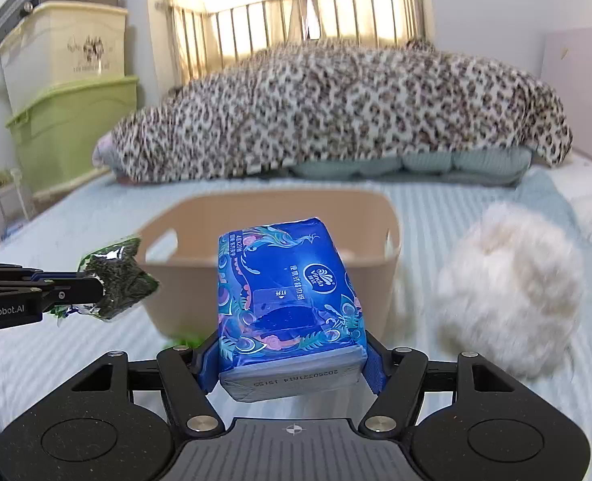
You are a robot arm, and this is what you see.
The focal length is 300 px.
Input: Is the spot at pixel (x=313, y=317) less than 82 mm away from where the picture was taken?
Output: no
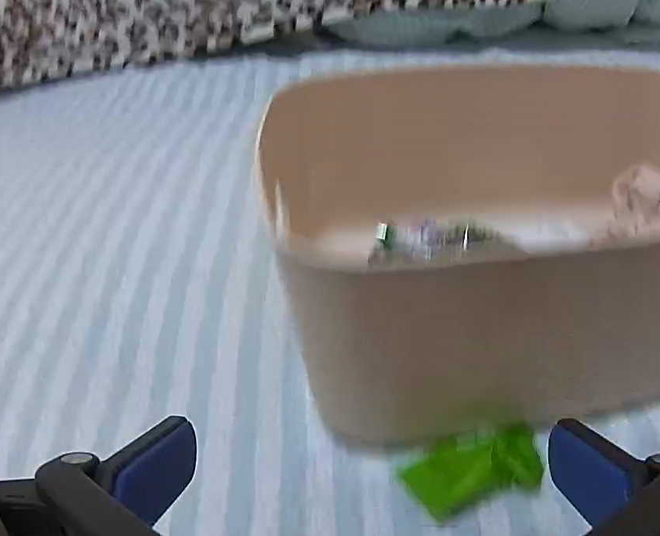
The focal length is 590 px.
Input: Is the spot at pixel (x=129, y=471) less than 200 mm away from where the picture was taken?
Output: yes
